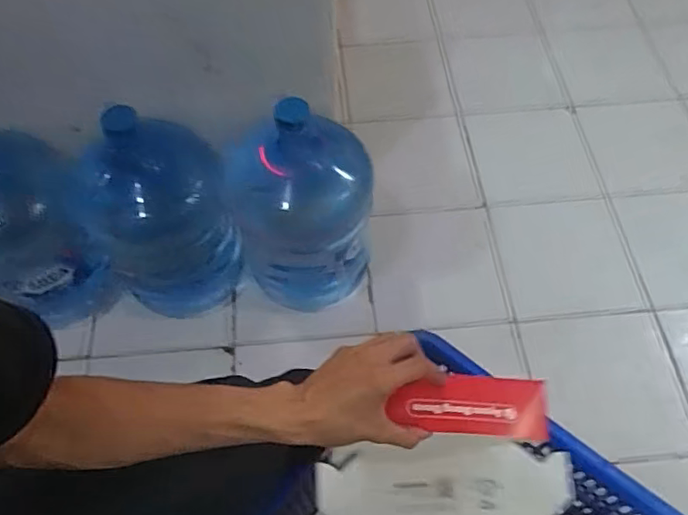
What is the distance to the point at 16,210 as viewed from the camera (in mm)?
997

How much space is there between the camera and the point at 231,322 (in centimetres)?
127.5

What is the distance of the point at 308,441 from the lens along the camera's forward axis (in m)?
0.52

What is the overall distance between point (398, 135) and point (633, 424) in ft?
2.85

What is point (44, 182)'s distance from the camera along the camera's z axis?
97.5 cm

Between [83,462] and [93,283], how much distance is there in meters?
0.84

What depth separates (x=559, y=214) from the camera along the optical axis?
1355 mm

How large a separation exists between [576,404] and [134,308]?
3.066 feet

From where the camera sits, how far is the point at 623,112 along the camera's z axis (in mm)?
1578

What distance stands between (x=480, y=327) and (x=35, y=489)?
3.112 feet

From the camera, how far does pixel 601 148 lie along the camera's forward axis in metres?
1.55

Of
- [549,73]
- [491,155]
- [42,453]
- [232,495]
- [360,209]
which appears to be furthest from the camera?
[549,73]

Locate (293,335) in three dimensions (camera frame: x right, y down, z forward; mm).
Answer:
(-110, 171, 1281)

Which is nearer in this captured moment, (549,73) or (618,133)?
(618,133)

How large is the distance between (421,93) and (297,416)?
4.085 ft

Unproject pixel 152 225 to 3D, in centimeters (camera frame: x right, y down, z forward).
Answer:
(-33.4, -5.6, 102.3)

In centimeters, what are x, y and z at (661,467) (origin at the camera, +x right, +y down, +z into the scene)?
(60.0, 39.7, 111.9)

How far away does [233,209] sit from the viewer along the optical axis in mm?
1185

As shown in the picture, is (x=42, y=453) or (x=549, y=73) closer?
(x=42, y=453)

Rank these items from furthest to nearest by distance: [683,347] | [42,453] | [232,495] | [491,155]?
[491,155], [683,347], [232,495], [42,453]

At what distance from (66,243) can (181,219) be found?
217 millimetres

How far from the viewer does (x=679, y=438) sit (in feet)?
3.67

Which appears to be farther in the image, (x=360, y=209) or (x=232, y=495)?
(x=360, y=209)
